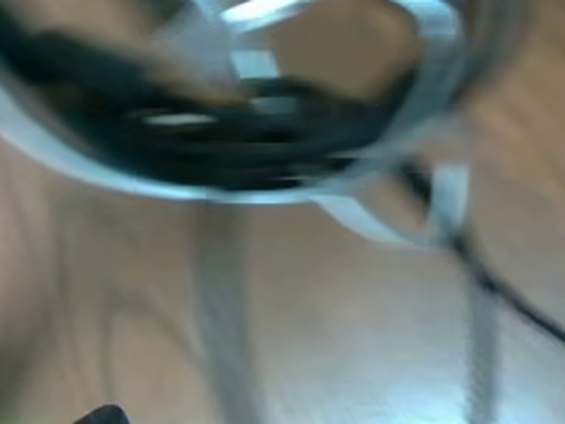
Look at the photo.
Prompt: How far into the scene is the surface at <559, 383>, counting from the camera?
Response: About 26.4 centimeters.

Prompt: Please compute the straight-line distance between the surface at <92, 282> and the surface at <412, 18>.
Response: About 25.1 centimeters.

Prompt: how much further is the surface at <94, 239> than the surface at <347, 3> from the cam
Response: About 8.4 centimeters.

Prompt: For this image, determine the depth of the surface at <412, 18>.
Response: About 35.1 centimeters.

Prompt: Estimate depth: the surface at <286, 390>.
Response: About 34.6 centimeters.

